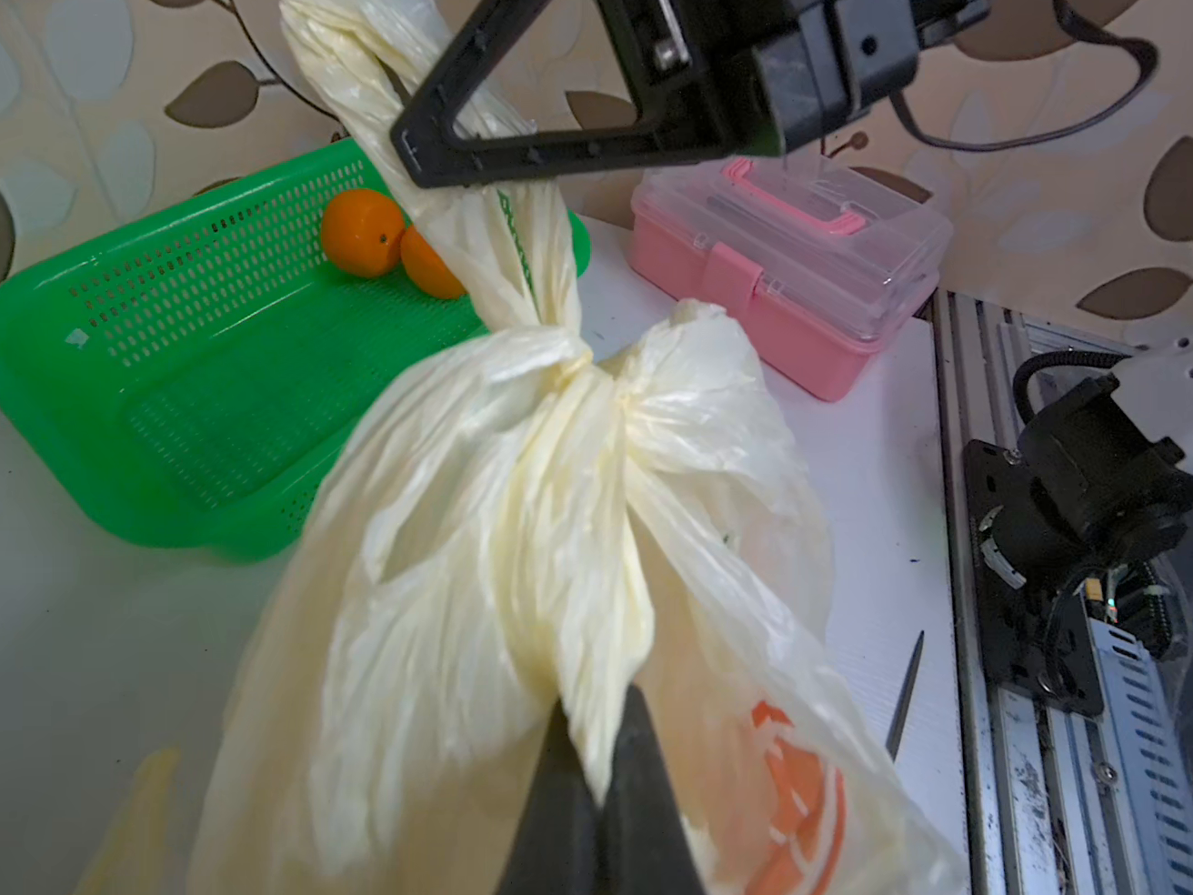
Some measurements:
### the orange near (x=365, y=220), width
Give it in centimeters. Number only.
7

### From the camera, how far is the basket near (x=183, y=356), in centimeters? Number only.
49

